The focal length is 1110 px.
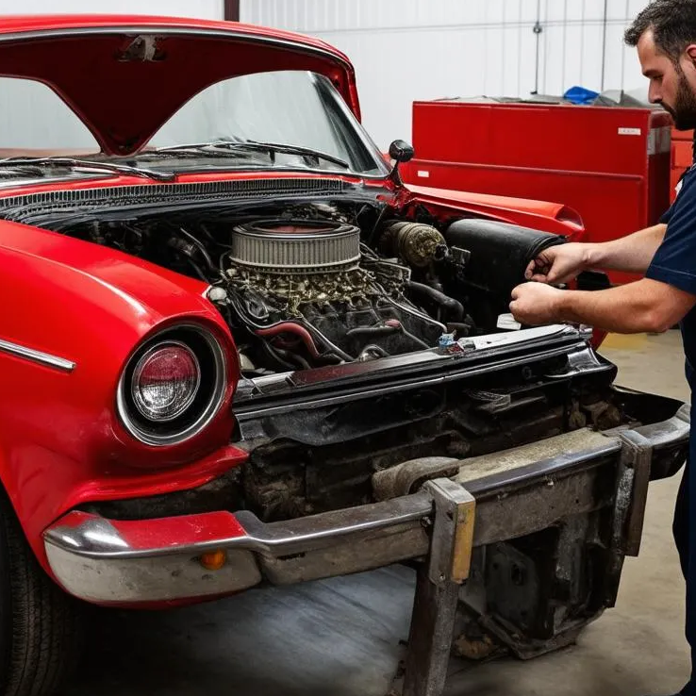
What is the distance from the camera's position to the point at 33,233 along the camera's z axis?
99.6 inches

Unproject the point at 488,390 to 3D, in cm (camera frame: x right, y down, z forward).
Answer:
(35, 11, 280)

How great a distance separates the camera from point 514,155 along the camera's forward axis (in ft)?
25.9

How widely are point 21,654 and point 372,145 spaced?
2175 mm

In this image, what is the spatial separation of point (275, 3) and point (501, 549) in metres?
11.3

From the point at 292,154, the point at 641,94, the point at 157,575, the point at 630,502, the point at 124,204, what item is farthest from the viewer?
the point at 641,94

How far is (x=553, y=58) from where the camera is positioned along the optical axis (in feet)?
34.7

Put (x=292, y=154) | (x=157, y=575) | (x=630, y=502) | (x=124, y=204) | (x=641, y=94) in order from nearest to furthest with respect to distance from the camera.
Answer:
(x=157, y=575), (x=630, y=502), (x=124, y=204), (x=292, y=154), (x=641, y=94)

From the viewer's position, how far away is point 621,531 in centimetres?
261

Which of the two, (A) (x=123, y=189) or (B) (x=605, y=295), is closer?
(B) (x=605, y=295)

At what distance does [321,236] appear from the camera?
2.92 metres

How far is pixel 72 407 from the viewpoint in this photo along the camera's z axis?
213cm

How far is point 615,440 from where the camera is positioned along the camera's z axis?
8.44 ft

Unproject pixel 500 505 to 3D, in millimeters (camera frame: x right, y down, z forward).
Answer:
(319, 328, 2334)

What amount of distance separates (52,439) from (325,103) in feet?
6.90

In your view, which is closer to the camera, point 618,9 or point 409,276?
point 409,276

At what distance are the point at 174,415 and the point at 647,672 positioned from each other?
5.08 feet

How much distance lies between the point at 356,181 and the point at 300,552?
1848 millimetres

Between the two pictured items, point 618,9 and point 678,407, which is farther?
point 618,9

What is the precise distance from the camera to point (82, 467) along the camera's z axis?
2150 millimetres

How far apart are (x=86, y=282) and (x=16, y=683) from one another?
956 millimetres

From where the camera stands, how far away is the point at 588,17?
33.5 feet

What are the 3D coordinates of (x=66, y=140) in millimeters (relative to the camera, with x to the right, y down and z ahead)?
(-1069, -786, 4173)
